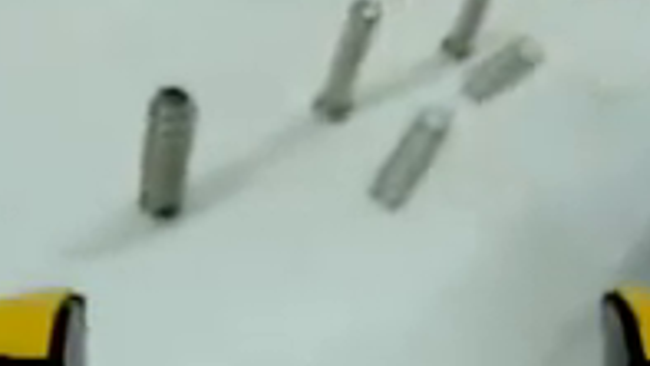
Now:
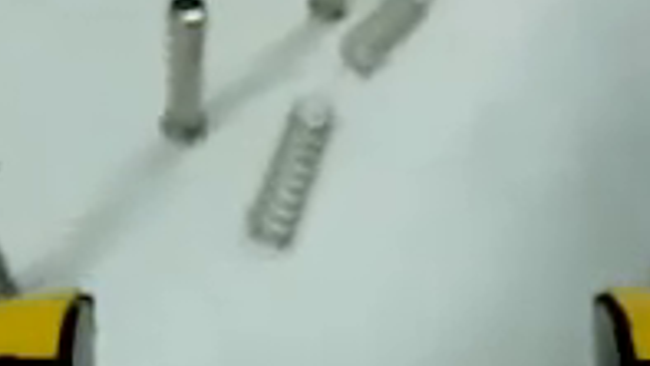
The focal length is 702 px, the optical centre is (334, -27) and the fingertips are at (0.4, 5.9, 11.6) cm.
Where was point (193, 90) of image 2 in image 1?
[349, 77]
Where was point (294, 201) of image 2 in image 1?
[409, 179]
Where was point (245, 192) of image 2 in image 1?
[372, 166]
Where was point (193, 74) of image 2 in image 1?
[353, 63]
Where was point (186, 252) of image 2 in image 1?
[315, 202]
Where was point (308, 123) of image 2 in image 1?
[429, 127]
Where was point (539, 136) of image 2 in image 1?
[605, 175]
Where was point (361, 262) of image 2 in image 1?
[451, 235]
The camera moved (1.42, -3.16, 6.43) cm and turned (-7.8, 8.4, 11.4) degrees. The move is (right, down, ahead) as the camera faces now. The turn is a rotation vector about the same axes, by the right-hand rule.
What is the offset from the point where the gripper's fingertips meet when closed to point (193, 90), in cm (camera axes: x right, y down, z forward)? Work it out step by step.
Same point in image 1: (349, 77)
Lens distortion: small
With the camera's turn undone = (349, 77) rotated by (7.8, -8.4, -11.4) degrees = (257, -13)
Shift in y = -13 - 90 = -103 px
Pixels from centre = -13 - (-27) = 14 px
Depth = (focal length * move down - pixels from centre * move ahead) / shift = (702 * (-3.16) - 14 * 6.43) / (-103) = (-2218.32 - 90.02) / (-103) = -2308.34 / (-103) = 22.4 cm
Right of the camera = (x - centre x) * depth / focal length = (193 - 334) * 22.4 / 702 = -4.5 cm
Down from the camera = (y - centre y) * depth / focal length = (90 - (-27)) * 22.4 / 702 = 3.7 cm
Offset = (right, down, depth) - fingertips = (-4.5, 3.7, 22.4) - (0.4, 5.9, 11.6) = (-4.9, -2.2, 10.8) cm
Between the fingers? no
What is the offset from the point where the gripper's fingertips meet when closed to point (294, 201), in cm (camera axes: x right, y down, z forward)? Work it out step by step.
Same point in image 1: (409, 179)
Lens distortion: small
With the camera's turn undone = (409, 179) rotated by (7.8, -8.4, -11.4) degrees = (334, 70)
Shift in y = 70 - 201 = -131 px
Pixels from centre = 70 - (-27) = 97 px
Depth = (focal length * move down - pixels from centre * move ahead) / shift = (702 * (-3.16) - 97 * 6.43) / (-131) = (-2218.32 - 623.71) / (-131) = -2842.03 / (-131) = 21.7 cm
Right of the camera ~ -1.3 cm
Down from the camera ~ 7.3 cm
Offset = (right, down, depth) - fingertips = (-1.3, 7.3, 21.7) - (0.4, 5.9, 11.6) = (-1.7, 1.4, 10.1) cm
Between the fingers? no
